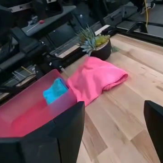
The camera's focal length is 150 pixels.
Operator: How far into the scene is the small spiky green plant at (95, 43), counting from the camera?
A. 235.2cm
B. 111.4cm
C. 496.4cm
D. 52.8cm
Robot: D
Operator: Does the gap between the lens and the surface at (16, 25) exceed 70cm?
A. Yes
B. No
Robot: B
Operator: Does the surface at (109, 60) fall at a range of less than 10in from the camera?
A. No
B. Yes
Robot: A
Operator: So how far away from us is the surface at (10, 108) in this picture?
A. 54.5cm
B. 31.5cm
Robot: A
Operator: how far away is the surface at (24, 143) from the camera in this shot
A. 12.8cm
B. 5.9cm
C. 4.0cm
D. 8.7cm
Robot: C
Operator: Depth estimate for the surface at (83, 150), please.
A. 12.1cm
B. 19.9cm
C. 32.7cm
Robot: C
